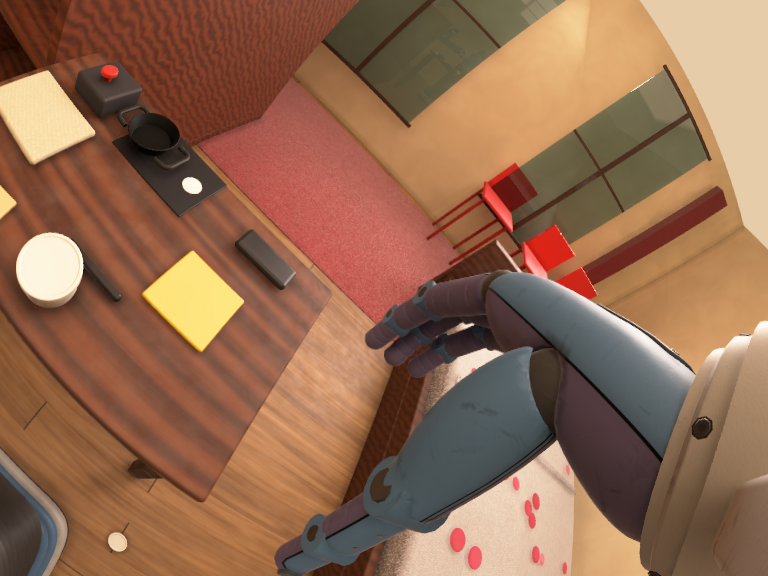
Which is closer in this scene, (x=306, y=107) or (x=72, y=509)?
(x=72, y=509)

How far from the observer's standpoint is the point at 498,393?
0.081 m

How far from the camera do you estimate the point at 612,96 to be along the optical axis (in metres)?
2.186

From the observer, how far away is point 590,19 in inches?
74.37

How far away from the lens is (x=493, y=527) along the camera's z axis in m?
1.307

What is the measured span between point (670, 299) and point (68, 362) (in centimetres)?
381.9

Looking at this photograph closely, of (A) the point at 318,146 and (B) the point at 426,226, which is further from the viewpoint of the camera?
(B) the point at 426,226

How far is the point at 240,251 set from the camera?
0.633 meters

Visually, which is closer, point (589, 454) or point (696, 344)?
point (589, 454)

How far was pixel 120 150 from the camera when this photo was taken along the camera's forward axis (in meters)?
0.516

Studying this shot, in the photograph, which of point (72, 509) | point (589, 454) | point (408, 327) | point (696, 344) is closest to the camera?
point (589, 454)

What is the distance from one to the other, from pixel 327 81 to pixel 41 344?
3.121m

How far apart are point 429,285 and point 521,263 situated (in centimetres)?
340.0

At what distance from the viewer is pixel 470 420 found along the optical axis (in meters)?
0.082

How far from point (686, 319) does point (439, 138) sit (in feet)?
8.786

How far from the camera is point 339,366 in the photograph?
5.681ft

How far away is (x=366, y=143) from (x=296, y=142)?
0.898 meters

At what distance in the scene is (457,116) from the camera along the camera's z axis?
2704 mm

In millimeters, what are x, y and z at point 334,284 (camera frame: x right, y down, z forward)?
(-273, -19, 1980)

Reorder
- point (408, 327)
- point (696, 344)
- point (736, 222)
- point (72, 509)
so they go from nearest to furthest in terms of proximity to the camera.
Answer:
1. point (408, 327)
2. point (72, 509)
3. point (696, 344)
4. point (736, 222)

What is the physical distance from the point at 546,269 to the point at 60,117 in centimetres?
319.3

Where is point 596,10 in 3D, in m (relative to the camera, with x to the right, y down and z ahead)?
(1.612, -2.105, 1.826)

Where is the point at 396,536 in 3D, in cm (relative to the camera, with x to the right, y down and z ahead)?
(4.4, 87.8, 106.8)
